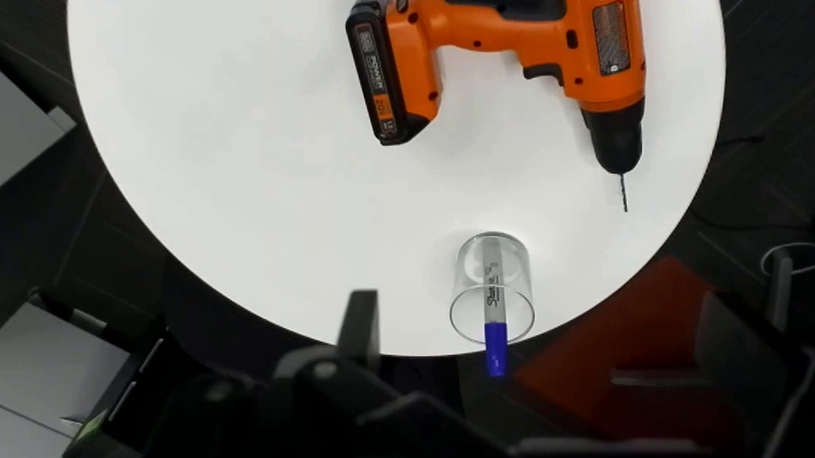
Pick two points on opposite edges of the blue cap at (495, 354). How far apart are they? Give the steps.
True size ~ 5.2 cm
Edge pixels: (495, 323), (495, 376)
Size in the image = 376 - 323 = 53 px
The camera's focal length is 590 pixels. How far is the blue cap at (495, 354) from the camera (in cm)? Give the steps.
Depth = focal length * true size / size in the image = 590 * 5.2 / 53 = 57.9 cm
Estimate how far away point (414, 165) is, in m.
0.591
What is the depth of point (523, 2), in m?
0.447
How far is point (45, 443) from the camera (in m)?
1.458
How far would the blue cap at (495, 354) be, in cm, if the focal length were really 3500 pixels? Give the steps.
Depth = focal length * true size / size in the image = 3500 * 5.2 / 53 = 343.4 cm
